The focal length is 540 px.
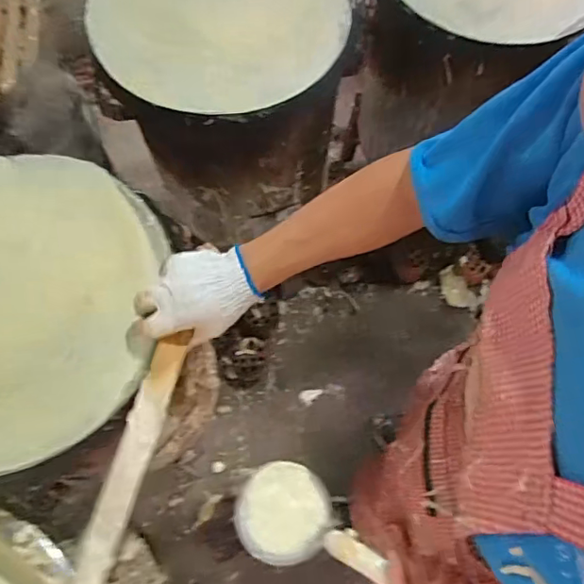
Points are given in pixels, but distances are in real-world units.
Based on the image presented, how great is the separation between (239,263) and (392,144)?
0.712 meters

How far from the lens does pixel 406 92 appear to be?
3.254 ft

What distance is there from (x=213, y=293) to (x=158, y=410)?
0.135m

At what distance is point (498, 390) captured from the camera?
339mm

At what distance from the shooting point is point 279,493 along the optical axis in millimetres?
578

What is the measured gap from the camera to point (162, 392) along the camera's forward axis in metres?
0.576

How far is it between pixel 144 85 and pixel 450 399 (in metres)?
0.583

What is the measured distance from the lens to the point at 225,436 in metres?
1.417

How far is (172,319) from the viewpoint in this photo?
0.562 metres

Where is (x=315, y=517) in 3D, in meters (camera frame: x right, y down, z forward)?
(0.025, 0.234, 0.567)

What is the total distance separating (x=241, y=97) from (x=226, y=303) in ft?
1.129

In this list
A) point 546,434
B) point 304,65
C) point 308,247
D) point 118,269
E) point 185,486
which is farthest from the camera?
point 185,486

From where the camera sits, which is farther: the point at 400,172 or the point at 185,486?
the point at 185,486

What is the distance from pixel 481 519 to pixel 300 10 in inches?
30.36

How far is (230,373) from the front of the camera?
4.690 ft

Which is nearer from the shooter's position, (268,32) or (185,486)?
(268,32)

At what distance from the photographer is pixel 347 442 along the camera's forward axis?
134.5cm

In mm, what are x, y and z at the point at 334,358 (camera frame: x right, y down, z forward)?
(117, 180, 1455)

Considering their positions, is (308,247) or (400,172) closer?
(400,172)

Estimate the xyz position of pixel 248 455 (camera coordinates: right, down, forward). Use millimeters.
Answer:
(-105, 401, 1345)

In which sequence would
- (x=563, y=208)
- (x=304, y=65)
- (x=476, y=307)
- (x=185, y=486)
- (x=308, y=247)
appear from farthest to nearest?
(x=476, y=307) > (x=185, y=486) > (x=304, y=65) > (x=308, y=247) > (x=563, y=208)

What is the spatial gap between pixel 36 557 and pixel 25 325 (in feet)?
0.885

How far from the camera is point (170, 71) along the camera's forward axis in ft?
2.486
